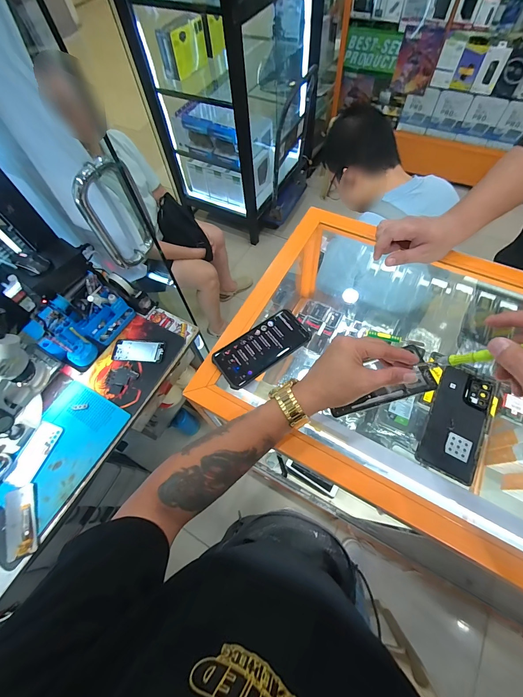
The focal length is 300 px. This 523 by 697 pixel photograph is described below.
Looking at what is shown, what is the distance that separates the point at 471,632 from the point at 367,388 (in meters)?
1.439

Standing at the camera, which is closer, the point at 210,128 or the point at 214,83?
the point at 210,128

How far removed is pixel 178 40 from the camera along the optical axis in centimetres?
145.7

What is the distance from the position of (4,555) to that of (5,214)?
2.713ft

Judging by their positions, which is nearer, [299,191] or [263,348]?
[263,348]

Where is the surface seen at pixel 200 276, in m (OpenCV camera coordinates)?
(-0.289, -0.339, 1.411)

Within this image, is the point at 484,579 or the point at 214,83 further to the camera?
the point at 214,83

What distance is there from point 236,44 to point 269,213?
0.842 meters

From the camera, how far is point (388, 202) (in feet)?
2.614

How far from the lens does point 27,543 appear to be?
27.32 inches

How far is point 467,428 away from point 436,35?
2.278 metres

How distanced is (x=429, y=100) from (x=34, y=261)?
2322mm

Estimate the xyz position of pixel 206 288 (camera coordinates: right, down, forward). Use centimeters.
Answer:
(-26.9, -29.1, 144.9)

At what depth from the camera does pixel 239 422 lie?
0.371 meters

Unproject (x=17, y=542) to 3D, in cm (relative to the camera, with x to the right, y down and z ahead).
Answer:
(-56.6, 45.0, 69.3)

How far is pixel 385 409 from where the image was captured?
0.875m

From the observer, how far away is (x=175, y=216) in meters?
1.262

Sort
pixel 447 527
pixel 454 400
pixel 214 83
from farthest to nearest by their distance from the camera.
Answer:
pixel 214 83, pixel 454 400, pixel 447 527

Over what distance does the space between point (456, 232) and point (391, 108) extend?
81.27 inches

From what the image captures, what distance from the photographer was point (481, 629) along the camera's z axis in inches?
43.67

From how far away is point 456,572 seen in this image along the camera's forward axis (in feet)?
3.757

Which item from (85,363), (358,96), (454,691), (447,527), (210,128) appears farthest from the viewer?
(358,96)

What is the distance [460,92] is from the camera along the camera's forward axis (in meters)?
1.743
